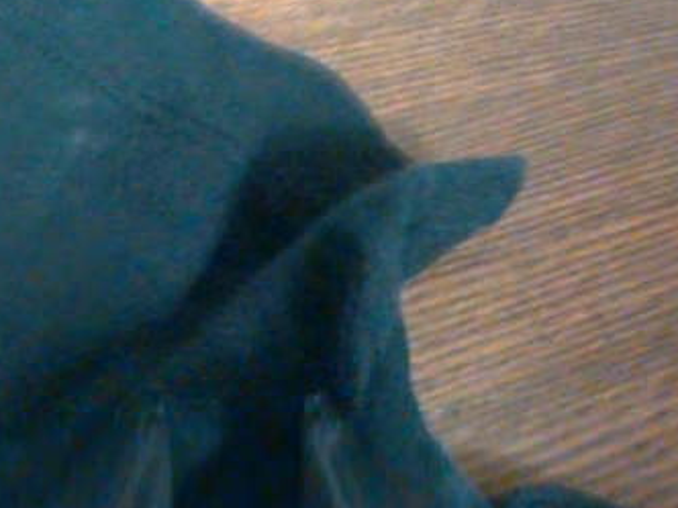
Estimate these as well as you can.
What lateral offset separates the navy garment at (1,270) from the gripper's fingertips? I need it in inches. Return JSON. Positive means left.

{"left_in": 1.5}

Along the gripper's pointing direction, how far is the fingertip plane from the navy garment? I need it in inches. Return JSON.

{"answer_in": 0.8}

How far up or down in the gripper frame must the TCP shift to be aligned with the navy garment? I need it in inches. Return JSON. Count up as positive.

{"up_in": 0.6}

